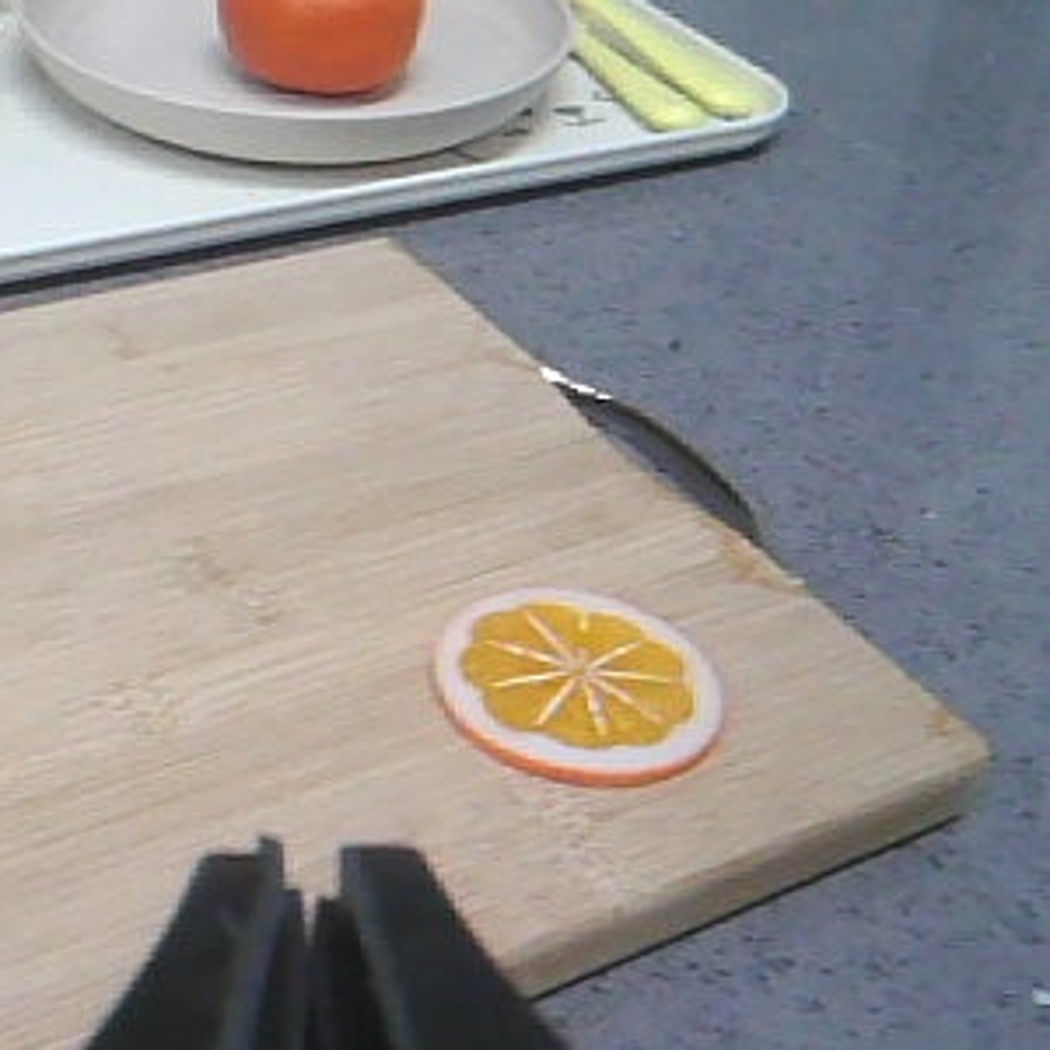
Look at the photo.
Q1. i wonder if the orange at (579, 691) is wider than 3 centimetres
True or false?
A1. True

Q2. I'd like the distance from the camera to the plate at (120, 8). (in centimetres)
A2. The distance between the lens and the plate at (120, 8) is 66.5 centimetres.

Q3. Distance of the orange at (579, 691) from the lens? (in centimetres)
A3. The camera is separated from the orange at (579, 691) by 34.2 centimetres.

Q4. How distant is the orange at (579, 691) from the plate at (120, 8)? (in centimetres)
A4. From the plate at (120, 8) to the orange at (579, 691) it is 42.2 centimetres.

